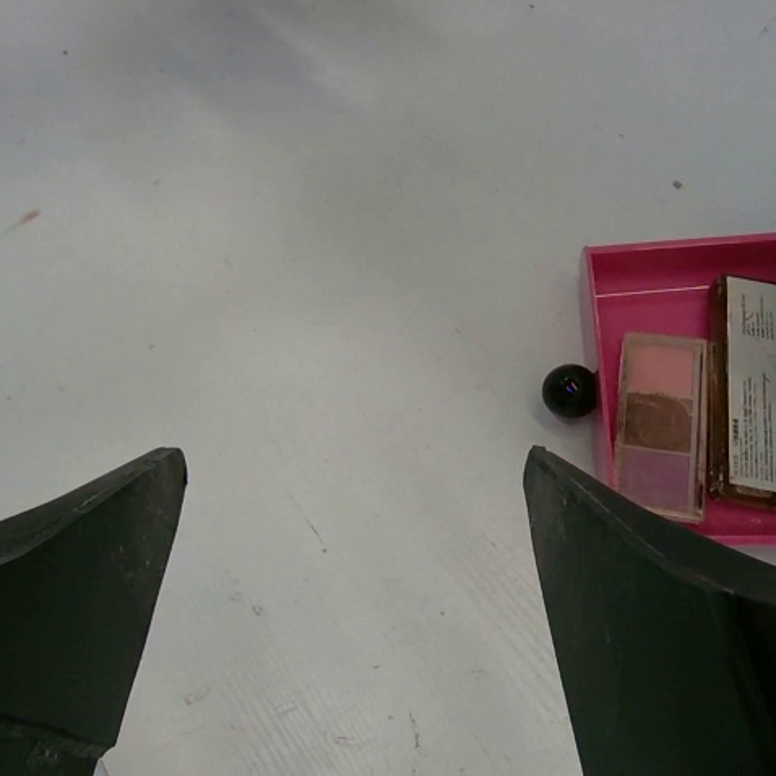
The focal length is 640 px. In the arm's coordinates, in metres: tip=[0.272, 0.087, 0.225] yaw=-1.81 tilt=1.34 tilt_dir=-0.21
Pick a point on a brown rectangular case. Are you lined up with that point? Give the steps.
Brown rectangular case: pixel (767, 392)
Going straight down, the gripper lands at: (412, 600)
Gap right in the picture ≈ 0.188 m
Gap up in the picture ≈ 0.096 m
Picture right, in the arm's axes = (cos(yaw), sin(yaw)) = (cos(-1.81), sin(-1.81)) = (-0.237, -0.972)
Picture up, in the arm's axes = (-sin(yaw), cos(yaw)) = (0.972, -0.237)
Move = gap right × picture right + gap up × picture up = 0.188 × (-0.237, -0.972) + 0.096 × (0.972, -0.237) = (0.049, -0.205) m
Goal = tip + move = (0.272, 0.087) + (0.049, -0.205) = (0.321, -0.118) m
Length of the move = √(0.049² + (-0.205)²) = 0.211 m
Lined up (within 0.02 m)? 0.211 ≥ 0.02, so no
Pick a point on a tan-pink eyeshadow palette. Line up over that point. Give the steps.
Tan-pink eyeshadow palette: pixel (659, 424)
Going straight down, the gripper lands at: (412, 600)
Gap right in the picture ≈ 0.135 m
Gap up in the picture ≈ 0.085 m
Picture right, in the arm's axes = (cos(yaw), sin(yaw)) = (cos(-1.81), sin(-1.81)) = (-0.237, -0.972)
Picture up, in the arm's axes = (-sin(yaw), cos(yaw)) = (0.972, -0.237)
Move = gap right × picture right + gap up × picture up = 0.135 × (-0.237, -0.972) + 0.085 × (0.972, -0.237) = (0.051, -0.151) m
Goal = tip + move = (0.272, 0.087) + (0.051, -0.151) = (0.323, -0.064) m
Length of the move = √(0.051² + (-0.151)²) = 0.159 m
Already lined up (within 0.02 m)? 0.159 ≥ 0.02, so no
